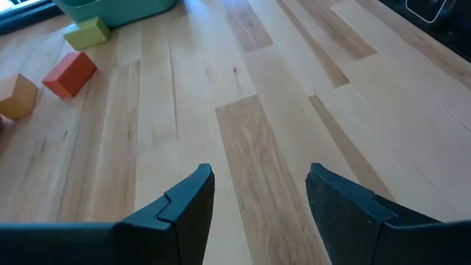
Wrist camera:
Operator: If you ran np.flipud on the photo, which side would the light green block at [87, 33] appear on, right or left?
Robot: left
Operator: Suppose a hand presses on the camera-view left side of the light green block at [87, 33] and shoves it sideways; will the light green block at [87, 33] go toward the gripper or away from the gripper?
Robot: toward the gripper
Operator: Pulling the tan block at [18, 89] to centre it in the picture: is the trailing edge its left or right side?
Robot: left
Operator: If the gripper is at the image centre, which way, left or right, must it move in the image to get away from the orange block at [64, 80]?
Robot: right
